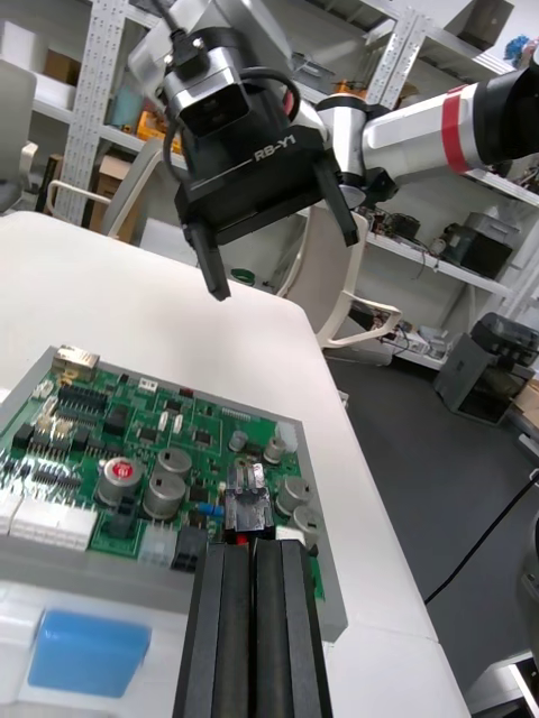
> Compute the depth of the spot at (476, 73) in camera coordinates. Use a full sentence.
The distance from the camera to the spot at (476, 73) comes out to 273 cm.
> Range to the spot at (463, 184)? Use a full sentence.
The depth at the spot at (463, 184) is 305 cm.
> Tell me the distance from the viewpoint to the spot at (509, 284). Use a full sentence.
The range from the camera to the spot at (509, 284) is 320 cm.
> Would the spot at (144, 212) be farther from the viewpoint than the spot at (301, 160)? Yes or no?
Yes
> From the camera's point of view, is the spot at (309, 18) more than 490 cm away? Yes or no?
No
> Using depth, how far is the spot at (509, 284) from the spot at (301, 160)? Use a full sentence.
The distance separating the spot at (509, 284) and the spot at (301, 160) is roughly 341 cm.
